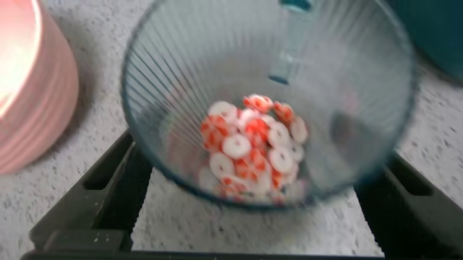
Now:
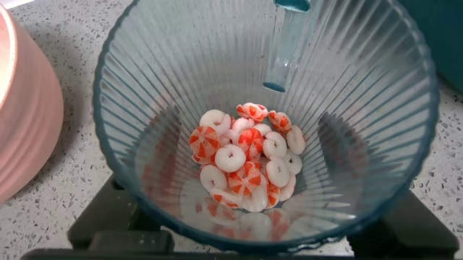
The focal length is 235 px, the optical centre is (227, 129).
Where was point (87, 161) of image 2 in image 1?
[100, 133]
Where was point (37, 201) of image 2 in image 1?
[54, 168]
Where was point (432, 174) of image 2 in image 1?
[414, 144]
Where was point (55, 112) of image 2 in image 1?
[72, 84]
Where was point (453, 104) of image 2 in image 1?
[438, 82]
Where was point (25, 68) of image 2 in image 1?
[48, 41]
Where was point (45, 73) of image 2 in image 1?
[64, 48]
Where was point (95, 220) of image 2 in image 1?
on the gripper
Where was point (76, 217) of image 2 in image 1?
hidden
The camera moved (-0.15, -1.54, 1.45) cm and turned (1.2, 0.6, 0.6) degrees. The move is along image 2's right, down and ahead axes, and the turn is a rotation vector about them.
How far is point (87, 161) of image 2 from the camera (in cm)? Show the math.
In image 1: (100, 133)
Lens distortion: small
Without the rotation = (100, 133) rotated by (-1.2, -0.6, -0.6) degrees = (97, 139)
Shift in y = 139 - 161 = -22 px
Pixels from centre = 139 - 129 = 10 px
Depth = (focal length * move down - pixels from centre * move ahead) / shift = (235 * (-1.54) - 10 * 1.45) / (-22) = (-361.9 - 14.5) / (-22) = -376.4 / (-22) = 17.1 cm
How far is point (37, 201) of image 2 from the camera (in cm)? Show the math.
In image 1: (54, 168)
Lens distortion: small
Without the rotation = (54, 168) rotated by (-1.2, -0.6, -0.6) degrees = (50, 175)
Shift in y = 175 - 201 = -26 px
Pixels from centre = 175 - 129 = 46 px
Depth = (focal length * move down - pixels from centre * move ahead) / shift = (235 * (-1.54) - 46 * 1.45) / (-26) = (-361.9 - 66.7) / (-26) = -428.6 / (-26) = 16.5 cm
